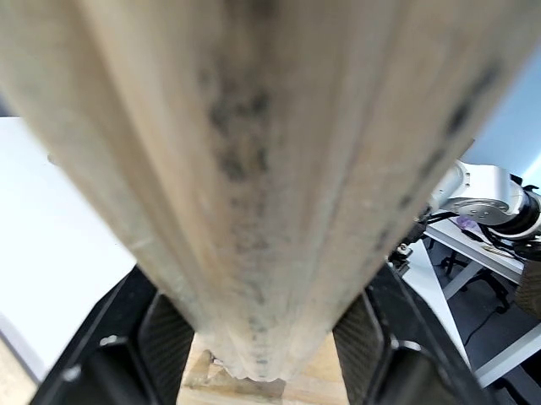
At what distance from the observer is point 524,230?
326 mm

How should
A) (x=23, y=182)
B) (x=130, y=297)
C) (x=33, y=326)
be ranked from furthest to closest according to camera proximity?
(x=23, y=182) → (x=33, y=326) → (x=130, y=297)

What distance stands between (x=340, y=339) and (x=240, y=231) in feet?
0.16

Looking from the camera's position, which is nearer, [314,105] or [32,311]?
[314,105]

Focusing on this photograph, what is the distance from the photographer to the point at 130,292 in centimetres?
6.2

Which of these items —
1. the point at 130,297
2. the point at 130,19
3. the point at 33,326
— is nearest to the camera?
the point at 130,19

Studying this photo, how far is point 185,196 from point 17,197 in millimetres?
325

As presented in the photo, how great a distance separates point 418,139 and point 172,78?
34 millimetres

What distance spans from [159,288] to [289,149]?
4.7cm

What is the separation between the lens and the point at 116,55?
32mm

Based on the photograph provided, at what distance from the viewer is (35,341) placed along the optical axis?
0.17 meters

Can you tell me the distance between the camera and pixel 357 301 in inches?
2.48

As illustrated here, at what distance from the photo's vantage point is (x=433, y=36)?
30 mm

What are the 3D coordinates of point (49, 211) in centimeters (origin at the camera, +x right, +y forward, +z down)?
(-22.7, 26.1, -0.5)

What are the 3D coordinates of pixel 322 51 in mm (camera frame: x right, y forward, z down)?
(6, 30, -19)

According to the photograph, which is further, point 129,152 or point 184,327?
point 184,327

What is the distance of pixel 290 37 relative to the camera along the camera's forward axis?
0.095ft

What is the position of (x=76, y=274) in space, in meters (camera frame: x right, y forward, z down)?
(-0.166, 0.218, 0.050)

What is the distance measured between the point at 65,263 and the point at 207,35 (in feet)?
0.87

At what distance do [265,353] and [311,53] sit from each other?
0.255ft

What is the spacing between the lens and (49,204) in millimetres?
268

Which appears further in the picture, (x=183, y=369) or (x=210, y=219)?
(x=183, y=369)

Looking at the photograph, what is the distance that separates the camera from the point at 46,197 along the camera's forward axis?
0.27 meters
